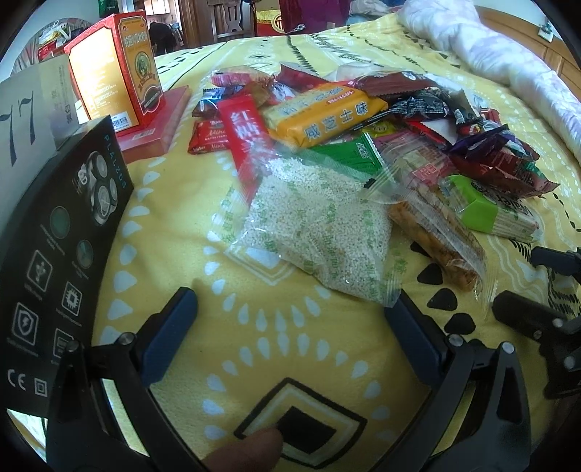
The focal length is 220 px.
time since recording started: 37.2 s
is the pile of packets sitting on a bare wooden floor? no, on a patterned cloth
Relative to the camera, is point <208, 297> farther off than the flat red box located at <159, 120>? no
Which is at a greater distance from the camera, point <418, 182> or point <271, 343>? Looks like point <418, 182>.
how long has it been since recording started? it's been 37.2 seconds since recording started.
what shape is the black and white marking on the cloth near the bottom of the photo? diamond
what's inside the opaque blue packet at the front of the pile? it's a clear packet, not opaque blue
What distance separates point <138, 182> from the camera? It's 152mm away.
